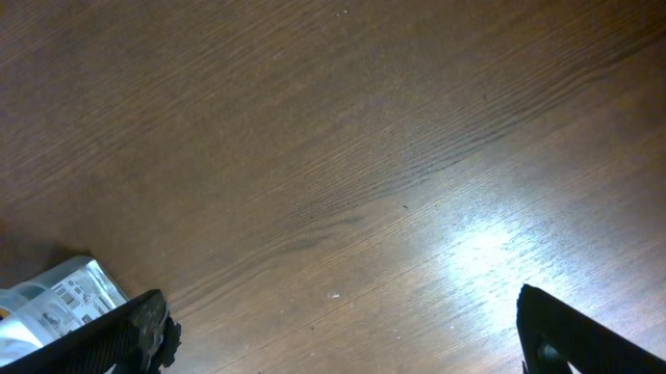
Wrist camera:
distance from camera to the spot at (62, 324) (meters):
0.249
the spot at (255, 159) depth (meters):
0.312
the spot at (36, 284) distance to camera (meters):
0.259
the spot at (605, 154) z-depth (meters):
0.334
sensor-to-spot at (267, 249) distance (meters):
0.332
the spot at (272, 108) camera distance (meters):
0.303
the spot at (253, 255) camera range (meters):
0.332
